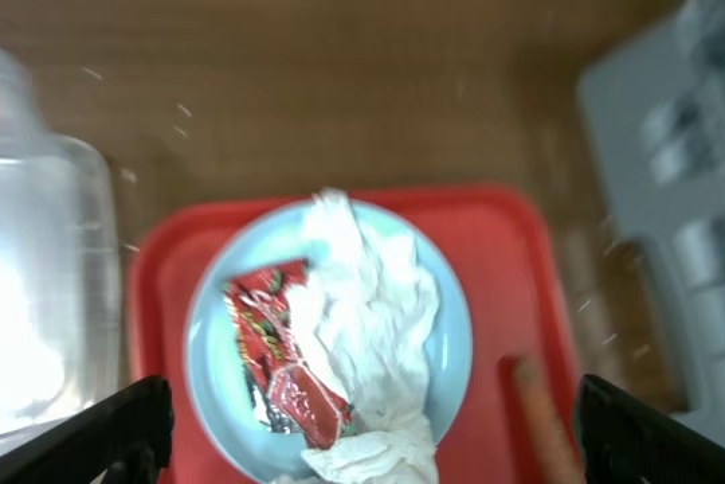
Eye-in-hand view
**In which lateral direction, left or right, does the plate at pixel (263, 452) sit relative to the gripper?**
Aligning the TCP with the plate at pixel (263, 452) requires a shift to the left.

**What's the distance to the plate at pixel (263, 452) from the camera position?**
The z-distance from the camera to the plate at pixel (263, 452) is 26.4 cm.

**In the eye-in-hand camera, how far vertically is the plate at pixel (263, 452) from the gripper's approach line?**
In the eye-in-hand camera, the up/down gap between the gripper's aim and the plate at pixel (263, 452) is 15.8 cm down.

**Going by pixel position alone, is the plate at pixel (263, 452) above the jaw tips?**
No.

